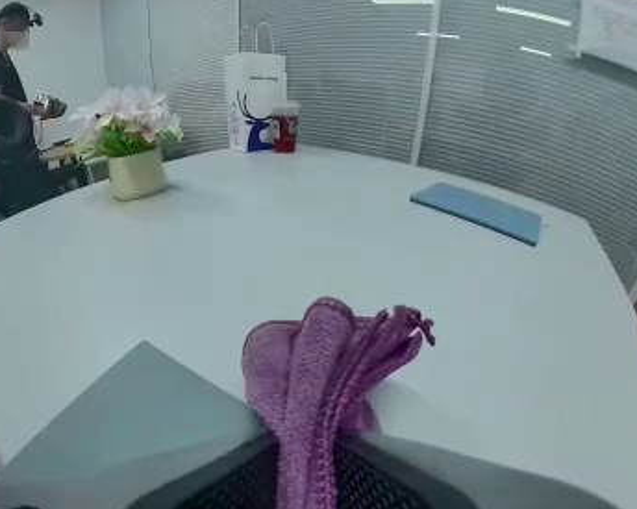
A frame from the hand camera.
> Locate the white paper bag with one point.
[258, 91]
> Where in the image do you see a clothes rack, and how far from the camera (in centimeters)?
I'd need a view that shows the clothes rack, and this one doesn't.
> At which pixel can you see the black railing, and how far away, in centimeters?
I can't tell, because I don't see any black railing.
